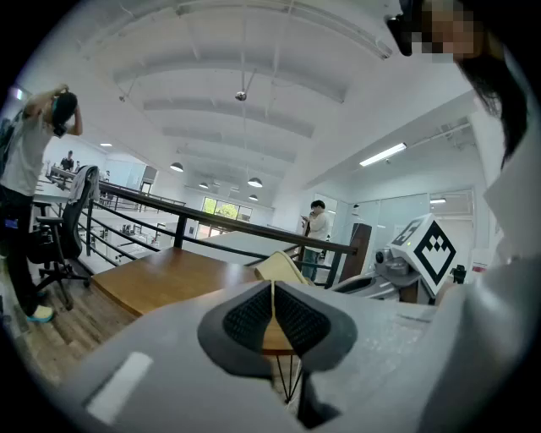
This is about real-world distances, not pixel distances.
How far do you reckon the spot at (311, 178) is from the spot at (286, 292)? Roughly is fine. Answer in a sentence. That's roughly 9 ft.
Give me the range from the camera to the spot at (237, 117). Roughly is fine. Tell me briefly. 9 ft.
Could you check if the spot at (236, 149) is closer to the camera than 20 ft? Yes.
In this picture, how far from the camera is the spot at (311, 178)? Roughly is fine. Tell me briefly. Maybe 8 ft.
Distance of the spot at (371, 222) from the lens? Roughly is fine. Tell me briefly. 9 ft.
